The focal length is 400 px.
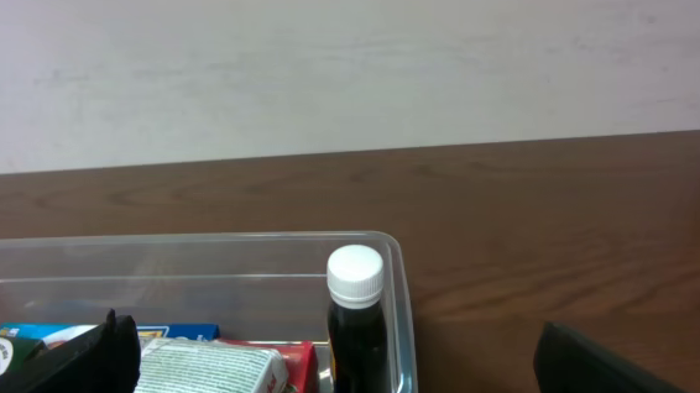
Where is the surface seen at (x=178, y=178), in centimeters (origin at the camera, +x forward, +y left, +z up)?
(55.7, 24.2, 2.5)

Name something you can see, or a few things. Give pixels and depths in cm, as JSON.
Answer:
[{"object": "bottle", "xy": [356, 330], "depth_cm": 19.9}, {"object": "container", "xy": [401, 307], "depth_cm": 19.2}]

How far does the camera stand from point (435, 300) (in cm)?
33.2

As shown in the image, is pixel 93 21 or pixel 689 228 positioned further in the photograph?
pixel 93 21

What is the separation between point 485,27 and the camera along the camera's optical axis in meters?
0.524

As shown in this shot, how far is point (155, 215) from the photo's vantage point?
0.472m

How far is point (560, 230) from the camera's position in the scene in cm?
40.8

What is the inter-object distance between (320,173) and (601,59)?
409 mm

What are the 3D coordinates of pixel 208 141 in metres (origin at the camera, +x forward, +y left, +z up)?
(0.596, 0.213, 0.082)

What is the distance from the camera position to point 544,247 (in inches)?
15.17

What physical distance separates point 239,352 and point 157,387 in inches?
1.66

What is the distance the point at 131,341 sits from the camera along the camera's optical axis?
0.090 m

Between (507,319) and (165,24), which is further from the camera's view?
(165,24)

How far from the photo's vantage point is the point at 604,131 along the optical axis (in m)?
0.605

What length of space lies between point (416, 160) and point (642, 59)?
0.330 m

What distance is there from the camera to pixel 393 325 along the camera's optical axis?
18.3cm

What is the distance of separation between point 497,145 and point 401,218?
24.9 centimetres

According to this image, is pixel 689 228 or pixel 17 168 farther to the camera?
pixel 17 168
